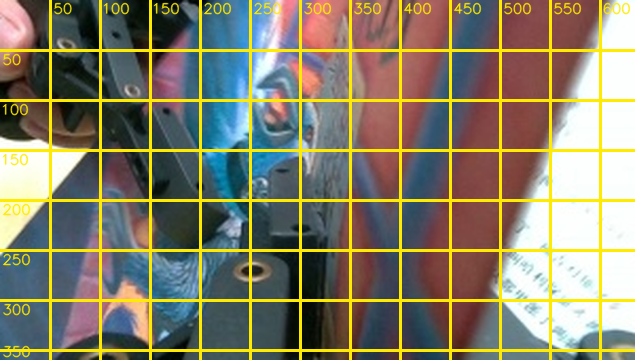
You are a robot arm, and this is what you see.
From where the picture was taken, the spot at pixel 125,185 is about 157 millimeters away.
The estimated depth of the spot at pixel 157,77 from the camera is 169 millimeters.
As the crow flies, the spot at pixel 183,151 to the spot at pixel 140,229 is 36 millimeters.
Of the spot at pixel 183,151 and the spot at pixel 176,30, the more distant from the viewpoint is the spot at pixel 176,30.
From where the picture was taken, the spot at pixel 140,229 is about 152 millimeters away.
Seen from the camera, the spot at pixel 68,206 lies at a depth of 165 millimeters.
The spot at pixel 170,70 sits 167 millimeters from the camera.
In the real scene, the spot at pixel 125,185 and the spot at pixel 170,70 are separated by 46 millimeters, point to point.
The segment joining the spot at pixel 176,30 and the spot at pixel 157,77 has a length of 25 millimeters.
